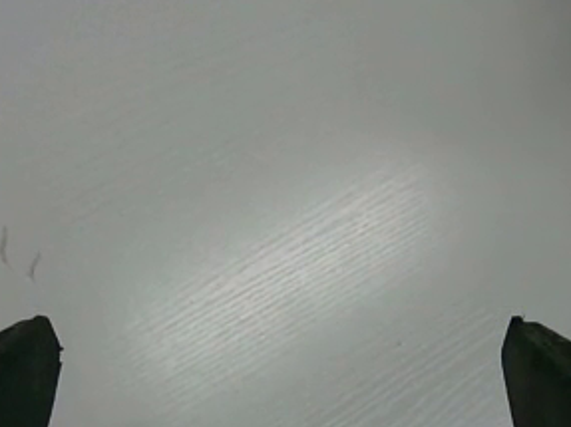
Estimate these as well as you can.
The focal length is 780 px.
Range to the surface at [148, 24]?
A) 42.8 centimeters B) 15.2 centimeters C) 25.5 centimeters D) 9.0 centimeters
A) 42.8 centimeters

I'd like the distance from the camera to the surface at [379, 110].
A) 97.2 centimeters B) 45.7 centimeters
B) 45.7 centimeters

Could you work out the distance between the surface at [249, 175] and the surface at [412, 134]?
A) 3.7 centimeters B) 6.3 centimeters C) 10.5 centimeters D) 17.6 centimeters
C) 10.5 centimeters

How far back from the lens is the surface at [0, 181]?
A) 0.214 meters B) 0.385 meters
B) 0.385 meters

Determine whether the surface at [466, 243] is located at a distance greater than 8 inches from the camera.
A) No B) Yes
B) Yes

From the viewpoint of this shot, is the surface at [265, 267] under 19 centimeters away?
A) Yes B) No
B) No

